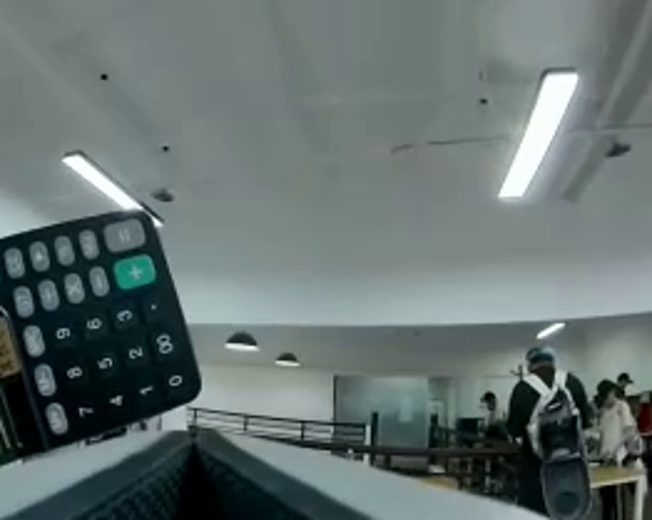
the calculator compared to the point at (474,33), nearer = The calculator.
